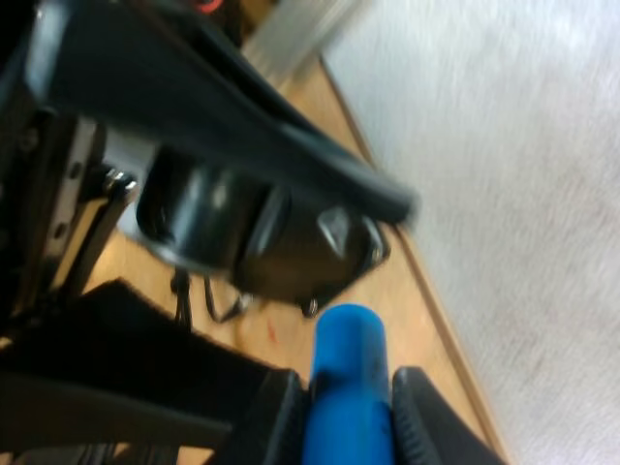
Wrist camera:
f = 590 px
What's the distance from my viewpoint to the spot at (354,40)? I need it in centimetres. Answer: 50.6 centimetres
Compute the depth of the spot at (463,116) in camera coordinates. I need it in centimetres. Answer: 40.8 centimetres
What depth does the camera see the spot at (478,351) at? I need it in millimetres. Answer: 362 millimetres
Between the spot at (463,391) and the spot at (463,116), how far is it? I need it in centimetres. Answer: 18.4 centimetres
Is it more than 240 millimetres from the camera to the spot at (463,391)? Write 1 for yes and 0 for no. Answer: 1
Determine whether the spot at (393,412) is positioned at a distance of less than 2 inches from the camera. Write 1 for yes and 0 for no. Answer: 0
